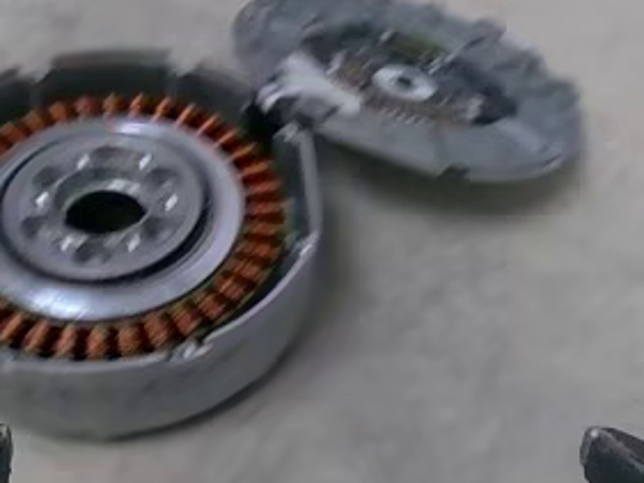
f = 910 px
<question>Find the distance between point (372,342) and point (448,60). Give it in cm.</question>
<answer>9.0 centimeters</answer>
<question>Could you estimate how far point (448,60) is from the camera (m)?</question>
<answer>0.251 meters</answer>
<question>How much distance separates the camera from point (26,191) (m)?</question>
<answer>0.188 meters</answer>
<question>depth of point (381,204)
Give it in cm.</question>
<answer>22.6 centimeters</answer>
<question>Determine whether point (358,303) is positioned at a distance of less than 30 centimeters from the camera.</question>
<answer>yes</answer>
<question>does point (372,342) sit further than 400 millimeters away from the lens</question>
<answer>no</answer>
